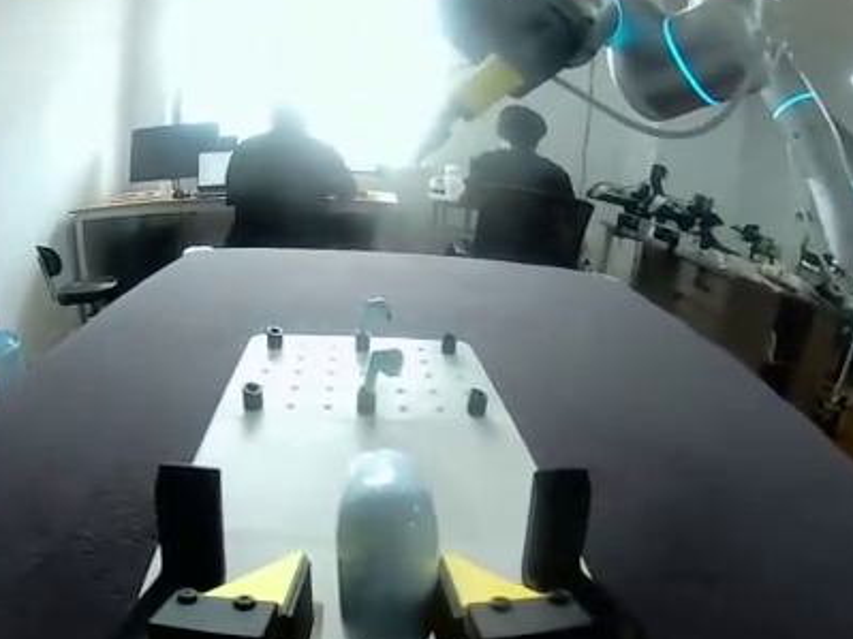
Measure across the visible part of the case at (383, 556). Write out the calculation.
Actual size ~ 2.3 cm
Opposite edges: (336, 556), (439, 556)
Apparent size = 439 - 336 = 103 px
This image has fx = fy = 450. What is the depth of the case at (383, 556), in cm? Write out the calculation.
Distance = focal length * actual size / apparent size = 450 * 2.3 / 103 = 10.0 cm
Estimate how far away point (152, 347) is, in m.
0.31
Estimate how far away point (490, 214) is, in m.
1.51
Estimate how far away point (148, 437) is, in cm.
21.5
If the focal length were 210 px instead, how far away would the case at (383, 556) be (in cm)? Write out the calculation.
Distance = focal length * actual size / apparent size = 210 * 2.3 / 103 = 4.7 cm
